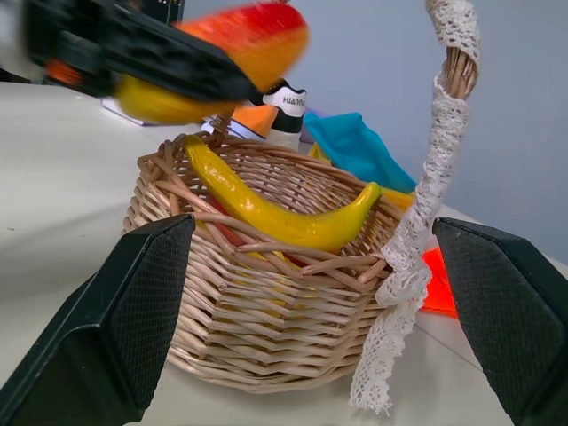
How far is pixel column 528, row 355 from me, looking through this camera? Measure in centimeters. ~6.4 cm
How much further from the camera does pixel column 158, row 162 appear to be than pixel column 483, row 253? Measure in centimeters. ~12.7 cm
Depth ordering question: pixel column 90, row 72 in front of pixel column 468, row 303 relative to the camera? No
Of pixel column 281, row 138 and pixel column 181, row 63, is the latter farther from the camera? No
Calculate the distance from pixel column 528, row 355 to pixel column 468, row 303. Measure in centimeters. ~2.1 cm
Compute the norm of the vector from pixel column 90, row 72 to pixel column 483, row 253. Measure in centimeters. ~16.7 cm
